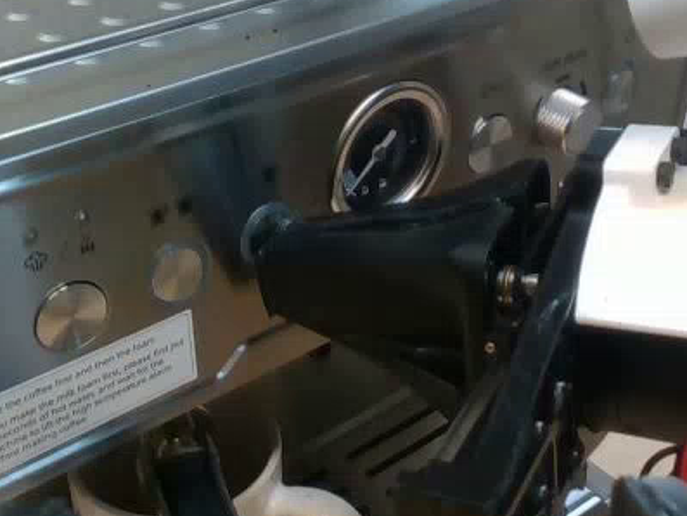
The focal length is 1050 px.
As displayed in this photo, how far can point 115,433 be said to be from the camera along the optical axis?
280mm

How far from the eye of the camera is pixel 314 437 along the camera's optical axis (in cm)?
52.4

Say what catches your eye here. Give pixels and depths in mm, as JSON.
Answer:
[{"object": "drip tray", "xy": [364, 449], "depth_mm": 525}, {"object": "espresso machine", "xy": [96, 99], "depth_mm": 237}]

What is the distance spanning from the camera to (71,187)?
0.237 m

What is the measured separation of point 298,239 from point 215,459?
3.51 inches

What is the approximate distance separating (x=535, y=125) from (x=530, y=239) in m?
0.107

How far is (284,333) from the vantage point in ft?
1.010

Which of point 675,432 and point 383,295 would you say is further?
point 383,295

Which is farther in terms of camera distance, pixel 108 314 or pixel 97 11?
pixel 97 11

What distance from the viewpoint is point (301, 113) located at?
0.275 metres

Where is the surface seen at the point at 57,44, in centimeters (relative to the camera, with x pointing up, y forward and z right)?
(5.3, 26.5, -7.1)

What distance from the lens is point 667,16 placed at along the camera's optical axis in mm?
207

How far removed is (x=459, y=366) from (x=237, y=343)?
7.6cm

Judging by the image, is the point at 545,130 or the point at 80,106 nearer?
the point at 80,106

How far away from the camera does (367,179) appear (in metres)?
0.309

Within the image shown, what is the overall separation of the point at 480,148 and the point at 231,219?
0.095 meters

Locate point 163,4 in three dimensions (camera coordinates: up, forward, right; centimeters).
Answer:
(6.8, 28.7, -4.8)

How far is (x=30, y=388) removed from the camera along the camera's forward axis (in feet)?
0.833
